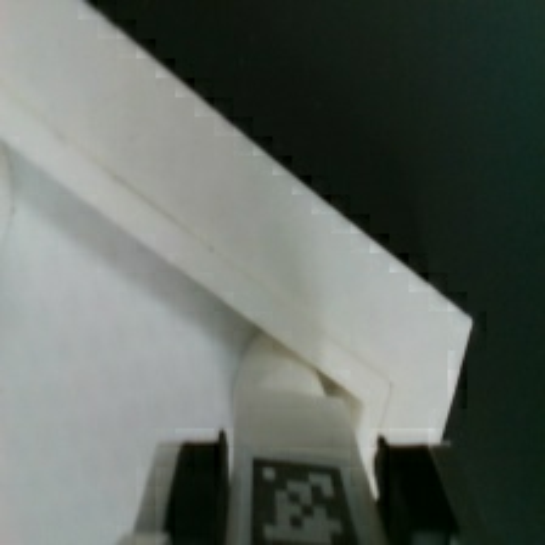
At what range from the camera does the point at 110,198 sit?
106mm

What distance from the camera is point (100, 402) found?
139 millimetres

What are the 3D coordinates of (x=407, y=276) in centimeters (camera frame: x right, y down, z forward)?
(4.1, 0.1, 12.0)

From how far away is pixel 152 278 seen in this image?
136 mm

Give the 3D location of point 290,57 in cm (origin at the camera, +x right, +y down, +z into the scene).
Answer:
(0.5, -4.1, 13.4)

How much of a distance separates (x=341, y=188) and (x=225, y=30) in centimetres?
5.2

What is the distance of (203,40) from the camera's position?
0.130 meters

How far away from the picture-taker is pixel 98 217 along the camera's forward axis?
0.433ft

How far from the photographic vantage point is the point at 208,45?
13.1 centimetres

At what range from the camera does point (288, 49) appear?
13.4cm

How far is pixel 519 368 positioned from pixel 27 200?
18.8cm

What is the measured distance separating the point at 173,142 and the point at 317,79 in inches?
2.17

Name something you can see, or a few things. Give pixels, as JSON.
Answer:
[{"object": "leg", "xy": [298, 482]}]

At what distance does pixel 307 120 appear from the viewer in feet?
0.450

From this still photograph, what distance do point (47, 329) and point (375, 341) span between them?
112mm

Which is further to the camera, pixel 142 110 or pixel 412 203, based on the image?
pixel 412 203

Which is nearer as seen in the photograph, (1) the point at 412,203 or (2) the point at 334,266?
(2) the point at 334,266
